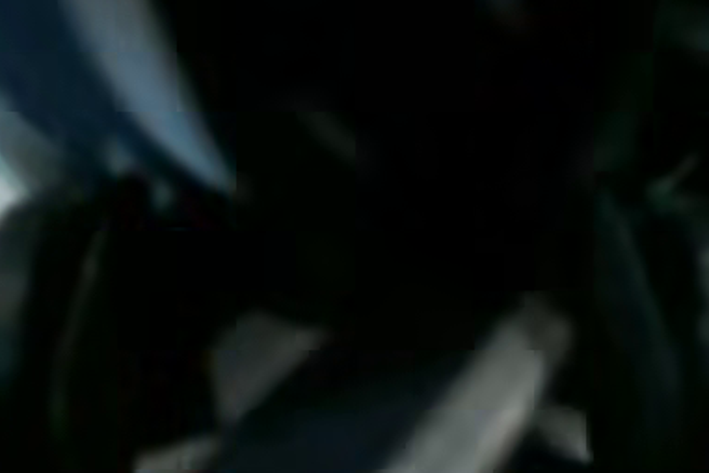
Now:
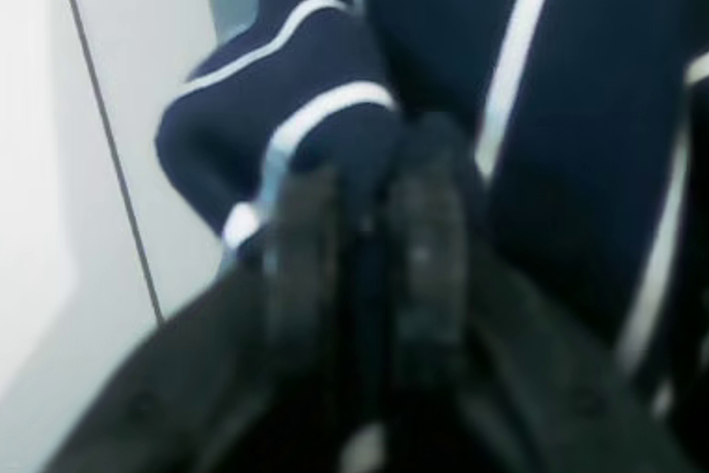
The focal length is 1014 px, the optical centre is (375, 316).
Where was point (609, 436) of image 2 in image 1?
on the gripper
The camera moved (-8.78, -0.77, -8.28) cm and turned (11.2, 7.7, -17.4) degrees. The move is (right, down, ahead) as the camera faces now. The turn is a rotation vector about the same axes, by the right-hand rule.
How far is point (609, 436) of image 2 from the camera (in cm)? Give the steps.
Same point in image 1: it moves with the camera, so can't triangulate
Depth by eye ≈ 7.8 cm
